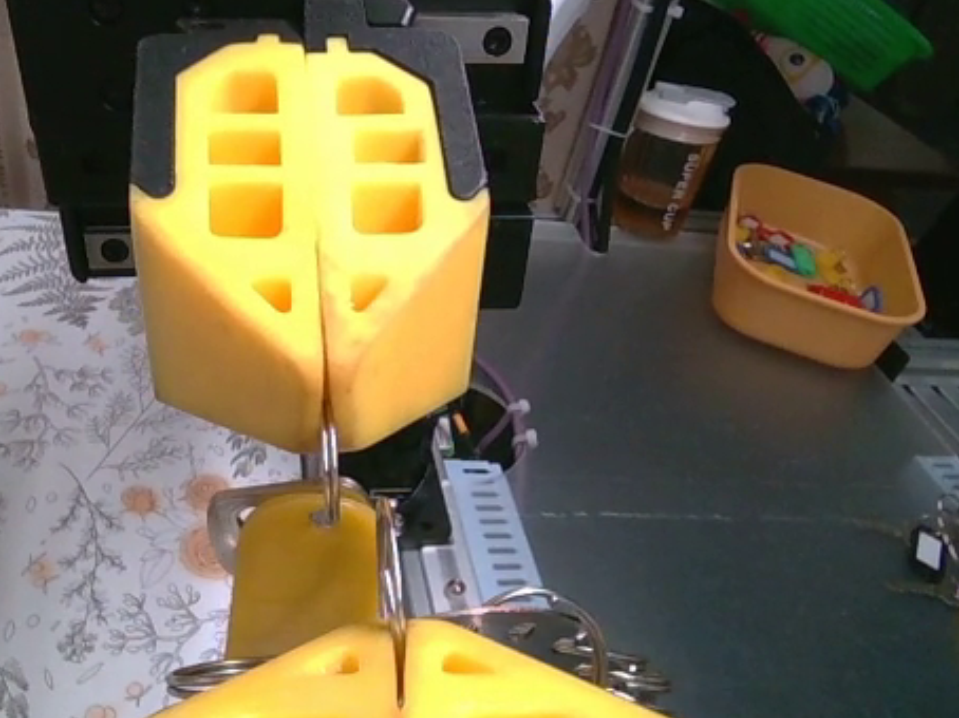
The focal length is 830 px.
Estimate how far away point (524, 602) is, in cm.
45.7
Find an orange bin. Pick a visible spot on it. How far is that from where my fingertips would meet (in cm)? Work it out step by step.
Where the fingertips would meet: pixel (399, 661), depth: about 9.4 cm
Orange bin: pixel (782, 315), depth: about 67.6 cm
Ahead = object depth - fingertip depth = 67.6 - 9.4 = 58.2 cm
Right of the fingertips: about 32.8 cm
Down from the fingertips: about -7.1 cm
Total distance = sqrt(ahead^2 + right^2 + down^2) = sqrt(58.2^2 + 32.8^2 + (-7.1)^2) = 67.2 cm
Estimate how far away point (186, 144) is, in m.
0.117
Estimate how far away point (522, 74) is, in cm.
17.0
